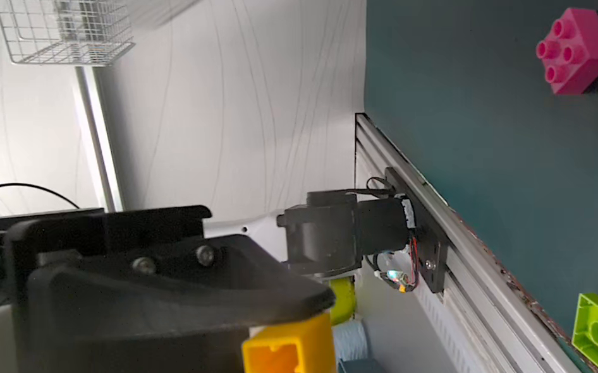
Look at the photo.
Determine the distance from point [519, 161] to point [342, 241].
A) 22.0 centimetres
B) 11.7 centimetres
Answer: A
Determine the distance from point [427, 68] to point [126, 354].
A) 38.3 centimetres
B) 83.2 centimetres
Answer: A
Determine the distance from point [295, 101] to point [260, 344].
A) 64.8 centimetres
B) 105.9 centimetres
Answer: A
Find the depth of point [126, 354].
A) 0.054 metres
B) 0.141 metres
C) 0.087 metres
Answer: B
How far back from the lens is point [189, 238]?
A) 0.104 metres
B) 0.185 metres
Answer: B
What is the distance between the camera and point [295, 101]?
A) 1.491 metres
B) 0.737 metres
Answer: B
